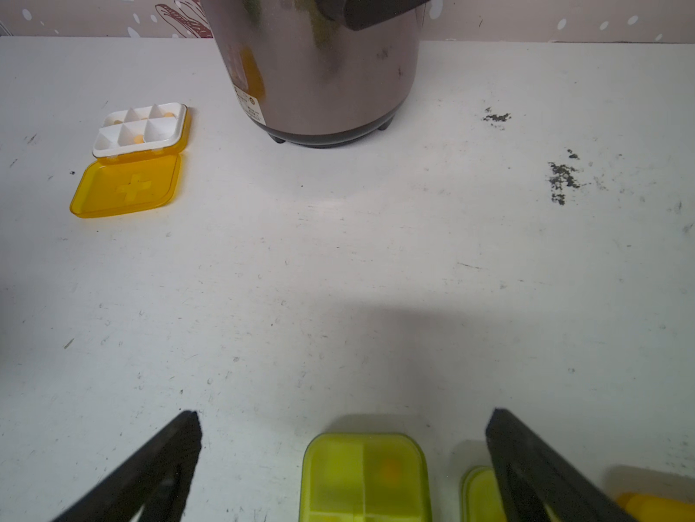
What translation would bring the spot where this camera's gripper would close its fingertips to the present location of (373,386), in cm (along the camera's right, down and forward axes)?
(1.8, 3.0, 10.5)

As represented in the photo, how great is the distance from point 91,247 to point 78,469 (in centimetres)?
17.0

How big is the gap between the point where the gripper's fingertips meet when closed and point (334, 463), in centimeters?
9.3

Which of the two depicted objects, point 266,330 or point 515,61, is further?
point 515,61

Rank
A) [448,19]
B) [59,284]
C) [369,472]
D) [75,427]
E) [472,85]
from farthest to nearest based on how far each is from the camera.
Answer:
[448,19] → [472,85] → [59,284] → [75,427] → [369,472]

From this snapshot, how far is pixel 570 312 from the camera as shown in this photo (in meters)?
0.215

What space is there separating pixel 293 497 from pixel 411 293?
146mm

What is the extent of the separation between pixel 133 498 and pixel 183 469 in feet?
0.070

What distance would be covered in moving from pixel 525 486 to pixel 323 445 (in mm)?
120

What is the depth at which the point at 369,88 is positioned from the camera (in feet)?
0.794

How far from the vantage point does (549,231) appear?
0.247 meters

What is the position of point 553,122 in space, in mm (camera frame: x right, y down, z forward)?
(213, -134, 304)

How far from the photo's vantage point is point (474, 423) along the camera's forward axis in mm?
187

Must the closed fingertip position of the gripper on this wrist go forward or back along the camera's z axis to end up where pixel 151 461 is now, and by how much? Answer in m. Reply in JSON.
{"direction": "back", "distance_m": 0.024}

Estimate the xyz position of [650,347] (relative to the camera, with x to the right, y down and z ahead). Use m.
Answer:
(0.206, 0.055, 0.201)

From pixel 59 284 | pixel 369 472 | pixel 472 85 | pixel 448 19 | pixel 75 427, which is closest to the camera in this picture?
pixel 369 472

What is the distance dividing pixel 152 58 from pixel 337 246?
16.06 inches

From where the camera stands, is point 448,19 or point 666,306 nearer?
point 666,306

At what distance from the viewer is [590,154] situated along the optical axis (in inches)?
11.07

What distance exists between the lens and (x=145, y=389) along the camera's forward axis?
0.208m

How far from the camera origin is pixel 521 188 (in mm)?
268

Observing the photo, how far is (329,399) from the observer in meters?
0.198

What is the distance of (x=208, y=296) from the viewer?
0.238m

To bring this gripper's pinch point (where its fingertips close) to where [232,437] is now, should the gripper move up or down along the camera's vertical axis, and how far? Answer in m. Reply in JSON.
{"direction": "down", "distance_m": 0.058}

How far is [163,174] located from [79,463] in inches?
9.28

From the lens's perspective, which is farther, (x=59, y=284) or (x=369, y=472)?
(x=59, y=284)

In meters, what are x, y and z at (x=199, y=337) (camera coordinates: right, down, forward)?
(-0.113, 0.054, 0.223)
